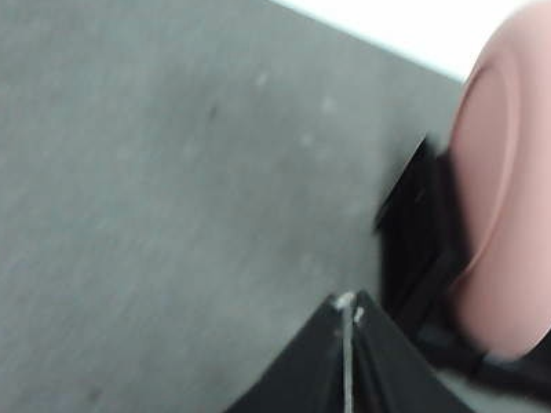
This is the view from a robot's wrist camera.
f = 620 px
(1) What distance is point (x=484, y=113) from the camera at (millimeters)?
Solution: 336 millimeters
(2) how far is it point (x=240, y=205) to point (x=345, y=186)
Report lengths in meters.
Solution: 0.099 meters
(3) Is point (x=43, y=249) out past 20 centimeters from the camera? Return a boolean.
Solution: true
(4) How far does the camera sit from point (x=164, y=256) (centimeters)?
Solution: 35.6 centimeters
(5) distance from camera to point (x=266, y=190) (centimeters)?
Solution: 43.5 centimeters
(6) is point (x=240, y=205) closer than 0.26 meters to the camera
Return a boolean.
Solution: false
